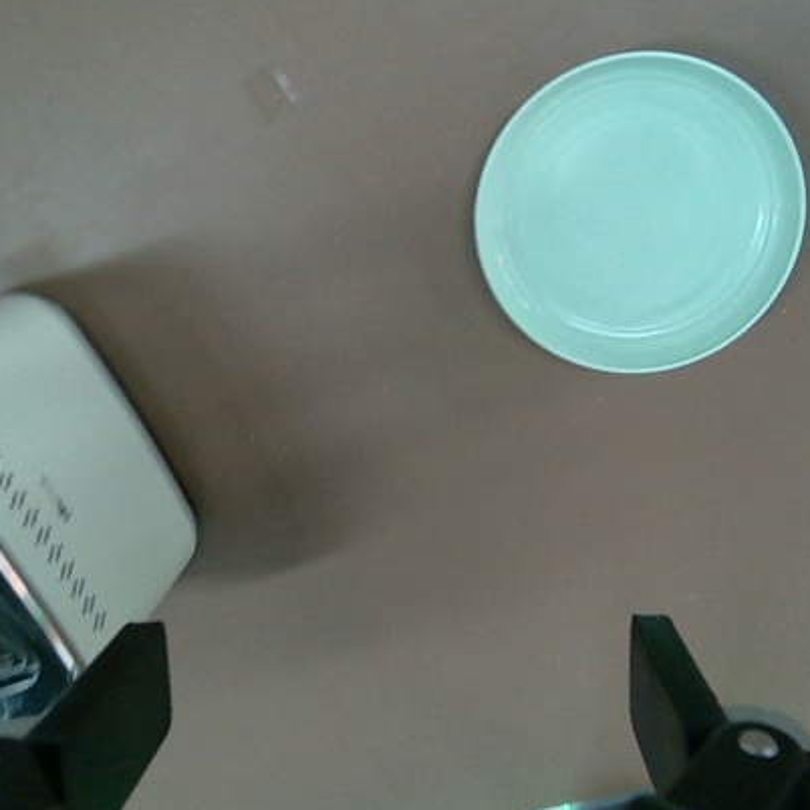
Estimate the mint-green plate at <641, 202>'s real width, not how big it looks in the image. Round it. Reply in plain English.
Answer: I'd estimate 20cm.
Say the depth of the mint-green plate at <641, 202>. Round it. Reply in plain English.
Answer: 49cm, roughly.
